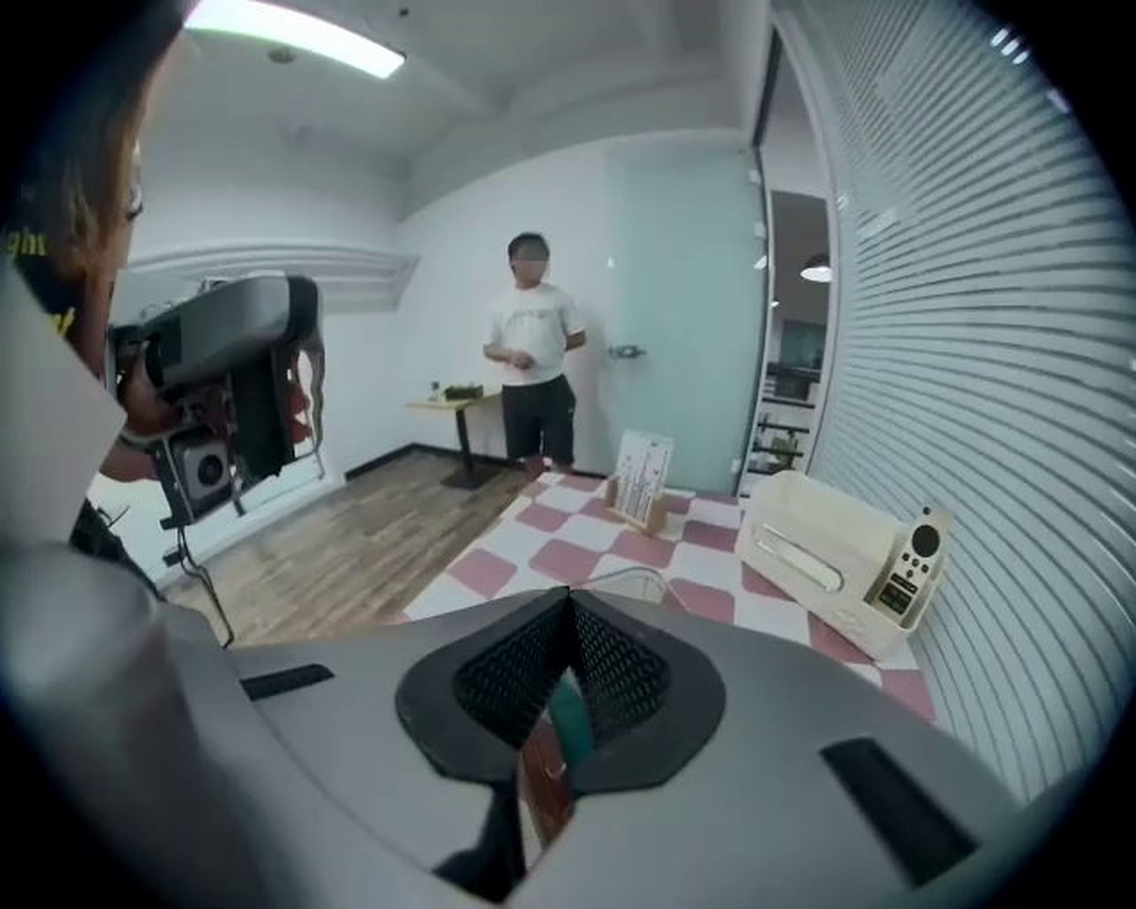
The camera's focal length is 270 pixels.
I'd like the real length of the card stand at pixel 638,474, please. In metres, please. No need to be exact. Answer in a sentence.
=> Physically, the card stand at pixel 638,474 is about 0.15 metres in length.
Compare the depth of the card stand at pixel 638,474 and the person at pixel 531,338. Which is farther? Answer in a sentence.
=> Between the card stand at pixel 638,474 and the person at pixel 531,338, the one lying at greater depth is the person.
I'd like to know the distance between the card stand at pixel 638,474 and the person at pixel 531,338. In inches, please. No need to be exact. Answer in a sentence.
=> The real-world distance between the card stand at pixel 638,474 and the person at pixel 531,338 is approximately 44 inches.
